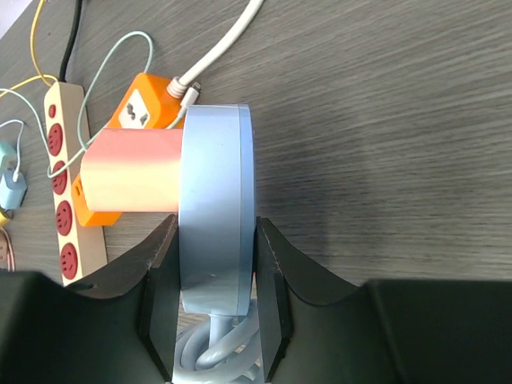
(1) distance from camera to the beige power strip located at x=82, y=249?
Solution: It's 34.2 centimeters away.
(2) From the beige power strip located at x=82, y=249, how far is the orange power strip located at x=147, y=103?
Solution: ~16.8 centimeters
